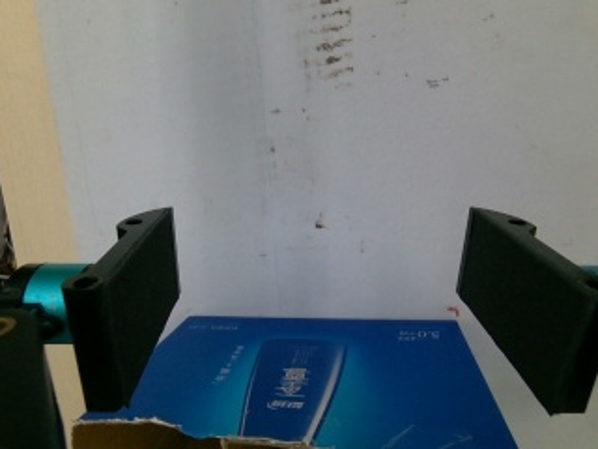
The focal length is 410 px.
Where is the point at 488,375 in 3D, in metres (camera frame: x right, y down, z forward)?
(0.165, 0.131, 0.357)

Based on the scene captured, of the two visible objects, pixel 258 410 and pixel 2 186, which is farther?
pixel 2 186

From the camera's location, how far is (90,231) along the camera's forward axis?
39.2 centimetres

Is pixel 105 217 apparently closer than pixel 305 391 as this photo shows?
No

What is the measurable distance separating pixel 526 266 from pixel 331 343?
10.07 inches

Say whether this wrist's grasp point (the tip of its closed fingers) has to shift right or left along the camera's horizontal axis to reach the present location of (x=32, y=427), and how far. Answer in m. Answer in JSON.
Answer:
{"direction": "left", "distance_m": 0.037}

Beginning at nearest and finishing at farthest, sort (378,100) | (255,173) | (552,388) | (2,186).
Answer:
(552,388)
(378,100)
(255,173)
(2,186)

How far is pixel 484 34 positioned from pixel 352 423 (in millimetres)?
288

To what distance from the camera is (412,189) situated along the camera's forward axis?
1.105 feet

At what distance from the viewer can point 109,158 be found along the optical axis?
1.222 feet

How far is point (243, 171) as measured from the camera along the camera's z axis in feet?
1.164

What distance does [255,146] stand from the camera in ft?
1.146

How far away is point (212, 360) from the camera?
306 millimetres

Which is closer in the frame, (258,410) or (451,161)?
(258,410)

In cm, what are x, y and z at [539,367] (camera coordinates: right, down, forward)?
(4.7, 2.8, 8.0)

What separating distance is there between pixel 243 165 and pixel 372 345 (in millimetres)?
184

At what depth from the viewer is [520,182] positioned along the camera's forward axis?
0.324 metres

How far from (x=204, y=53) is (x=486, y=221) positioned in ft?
1.009

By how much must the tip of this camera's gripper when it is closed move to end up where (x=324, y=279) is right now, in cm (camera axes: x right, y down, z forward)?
(1.7, 4.2, 25.0)

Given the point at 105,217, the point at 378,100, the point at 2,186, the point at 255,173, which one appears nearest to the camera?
the point at 378,100

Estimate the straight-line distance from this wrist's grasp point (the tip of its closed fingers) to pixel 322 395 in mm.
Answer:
175

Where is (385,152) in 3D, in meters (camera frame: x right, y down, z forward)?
(0.071, -0.059, 0.334)

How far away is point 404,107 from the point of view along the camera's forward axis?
0.325 meters

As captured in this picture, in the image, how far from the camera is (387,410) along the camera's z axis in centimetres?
24.0

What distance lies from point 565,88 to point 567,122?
0.081ft

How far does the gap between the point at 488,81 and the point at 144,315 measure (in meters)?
0.316

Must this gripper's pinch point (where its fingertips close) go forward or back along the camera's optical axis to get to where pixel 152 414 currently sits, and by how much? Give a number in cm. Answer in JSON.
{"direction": "forward", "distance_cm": 12.9}
